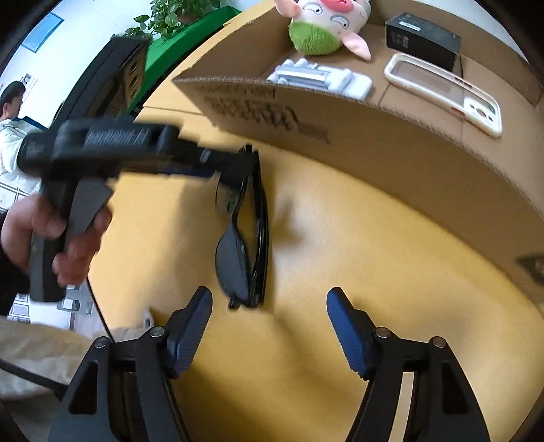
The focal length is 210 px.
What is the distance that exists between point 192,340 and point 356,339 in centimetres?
7.1

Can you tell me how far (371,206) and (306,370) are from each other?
5.11 inches

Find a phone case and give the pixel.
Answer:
(442, 91)

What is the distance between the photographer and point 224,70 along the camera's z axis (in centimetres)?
19.5

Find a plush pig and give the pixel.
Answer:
[323,24]

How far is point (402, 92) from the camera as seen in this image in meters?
0.14

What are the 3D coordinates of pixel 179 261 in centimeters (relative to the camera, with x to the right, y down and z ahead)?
(-9.3, 2.7, 20.0)

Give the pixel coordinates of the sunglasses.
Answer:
[237, 258]

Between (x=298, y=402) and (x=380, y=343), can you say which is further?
(x=298, y=402)

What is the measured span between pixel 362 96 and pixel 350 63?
0.07 m

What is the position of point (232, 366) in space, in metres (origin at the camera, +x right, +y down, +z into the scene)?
(-0.033, 0.112, 0.151)

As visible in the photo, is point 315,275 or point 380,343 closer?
point 380,343

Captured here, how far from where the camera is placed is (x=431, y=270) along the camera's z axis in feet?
0.37

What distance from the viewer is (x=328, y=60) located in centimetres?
18.2

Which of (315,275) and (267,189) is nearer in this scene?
(315,275)

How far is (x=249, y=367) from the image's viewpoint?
0.15 metres

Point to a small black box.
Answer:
[422, 37]

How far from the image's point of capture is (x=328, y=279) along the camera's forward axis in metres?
0.14

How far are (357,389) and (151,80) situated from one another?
1126mm

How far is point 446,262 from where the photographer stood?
4.27 inches

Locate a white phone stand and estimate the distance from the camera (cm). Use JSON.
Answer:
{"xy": [323, 78], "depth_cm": 15.3}

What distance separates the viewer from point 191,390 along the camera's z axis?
0.532 feet
